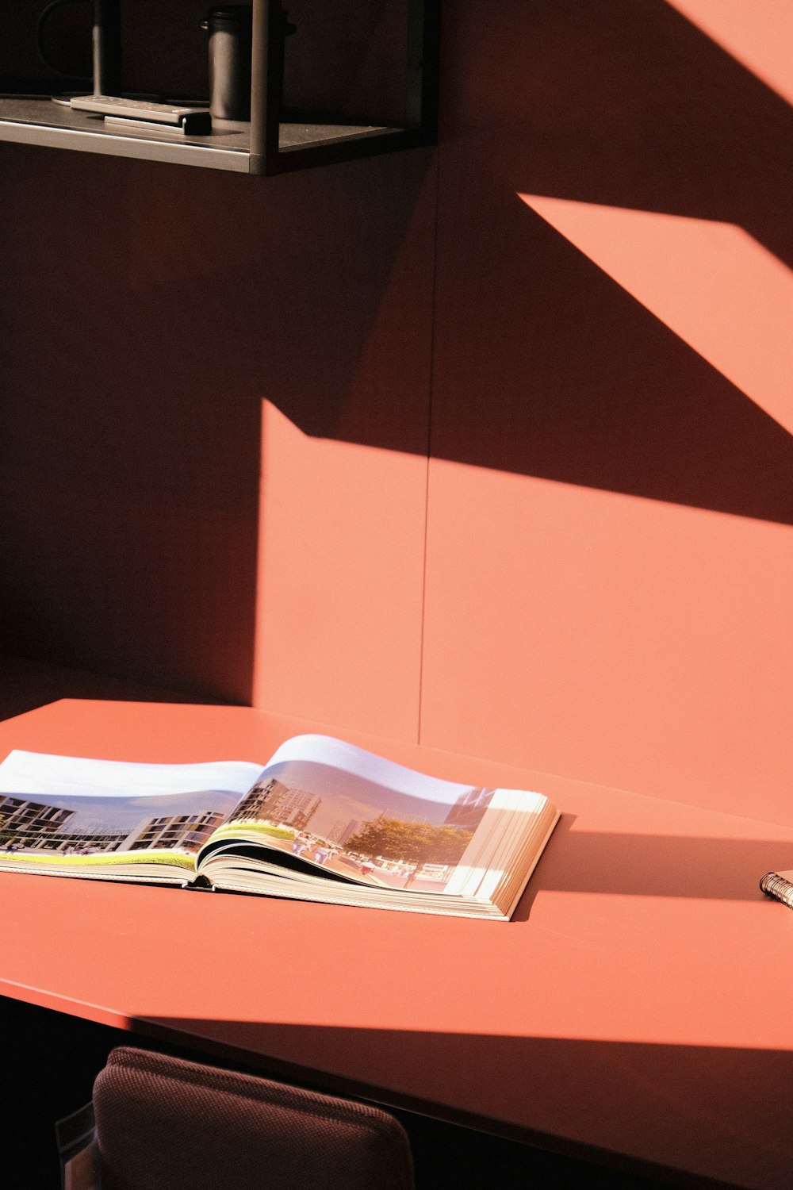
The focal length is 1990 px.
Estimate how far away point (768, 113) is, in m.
1.38
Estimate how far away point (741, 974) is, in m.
1.31
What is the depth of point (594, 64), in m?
1.42
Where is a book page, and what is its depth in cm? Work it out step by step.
Pixel: (354, 819)
Opposite edges: (237, 809), (543, 800)
Size in pixels = sqrt((543 - 237)^2 + (809 - 800)^2) = 306 px
Real size: about 22.0 cm
Distance from the camera = focal length * real size / size in pixels = 1990 * 22.0 / 306 = 143.1 cm
